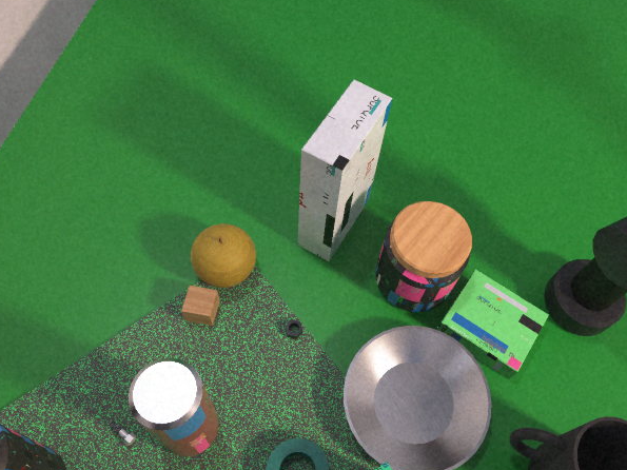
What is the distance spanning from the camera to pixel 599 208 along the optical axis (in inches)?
27.78

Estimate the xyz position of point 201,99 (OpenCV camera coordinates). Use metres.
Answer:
(-0.135, -0.165, 0.754)

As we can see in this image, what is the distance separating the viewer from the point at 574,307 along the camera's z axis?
0.61 meters

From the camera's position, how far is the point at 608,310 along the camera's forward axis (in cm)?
60.7

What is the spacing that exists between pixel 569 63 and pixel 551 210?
24.2 cm

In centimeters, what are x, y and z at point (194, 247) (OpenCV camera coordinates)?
(-11.6, 1.2, 60.5)

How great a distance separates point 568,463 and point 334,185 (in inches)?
11.69

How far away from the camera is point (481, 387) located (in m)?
0.58

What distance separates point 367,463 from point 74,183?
43.0cm

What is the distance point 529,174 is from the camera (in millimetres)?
724

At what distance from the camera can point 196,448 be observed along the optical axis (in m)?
0.53

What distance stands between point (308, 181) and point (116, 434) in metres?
0.29

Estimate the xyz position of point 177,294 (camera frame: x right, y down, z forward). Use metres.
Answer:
(-0.138, 0.061, 0.634)

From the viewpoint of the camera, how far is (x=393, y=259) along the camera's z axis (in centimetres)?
57.3

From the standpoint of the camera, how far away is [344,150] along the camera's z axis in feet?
1.68

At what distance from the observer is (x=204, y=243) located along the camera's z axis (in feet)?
1.96
